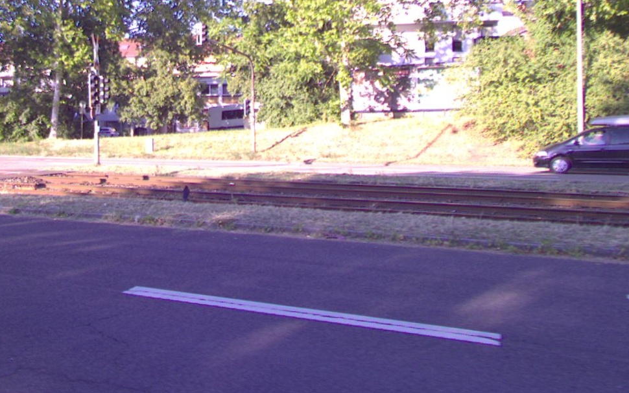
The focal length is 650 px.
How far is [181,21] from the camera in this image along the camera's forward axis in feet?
162

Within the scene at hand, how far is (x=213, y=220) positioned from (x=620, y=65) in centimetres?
2672

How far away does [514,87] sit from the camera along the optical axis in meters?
32.2

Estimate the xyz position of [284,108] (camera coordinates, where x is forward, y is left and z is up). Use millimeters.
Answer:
(42602, 1941, 5602)

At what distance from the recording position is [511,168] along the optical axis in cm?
2954

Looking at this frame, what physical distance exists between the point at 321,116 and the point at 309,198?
27167mm

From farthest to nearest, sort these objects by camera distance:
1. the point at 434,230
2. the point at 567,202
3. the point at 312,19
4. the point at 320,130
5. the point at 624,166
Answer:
the point at 320,130 > the point at 312,19 > the point at 624,166 > the point at 567,202 > the point at 434,230

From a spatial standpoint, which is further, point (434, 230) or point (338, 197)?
point (338, 197)

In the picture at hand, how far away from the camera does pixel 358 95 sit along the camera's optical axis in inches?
1672

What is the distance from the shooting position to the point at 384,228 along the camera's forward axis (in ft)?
29.0

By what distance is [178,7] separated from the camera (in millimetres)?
50144

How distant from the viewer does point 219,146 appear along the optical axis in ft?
122

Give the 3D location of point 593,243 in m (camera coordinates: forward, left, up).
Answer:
(8.24, -3.11, -0.48)

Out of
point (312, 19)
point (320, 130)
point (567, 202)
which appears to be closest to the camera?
point (567, 202)

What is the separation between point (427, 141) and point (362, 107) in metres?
8.22

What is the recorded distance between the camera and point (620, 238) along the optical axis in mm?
8735

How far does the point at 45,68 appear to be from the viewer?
132 feet

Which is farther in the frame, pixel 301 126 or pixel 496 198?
pixel 301 126

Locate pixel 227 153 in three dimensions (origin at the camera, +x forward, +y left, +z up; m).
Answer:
(35.80, 4.86, 2.28)

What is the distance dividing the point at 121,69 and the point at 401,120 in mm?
19364

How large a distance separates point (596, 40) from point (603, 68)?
5.09 meters

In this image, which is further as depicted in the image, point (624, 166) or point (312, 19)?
point (312, 19)

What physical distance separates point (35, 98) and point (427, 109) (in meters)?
28.0
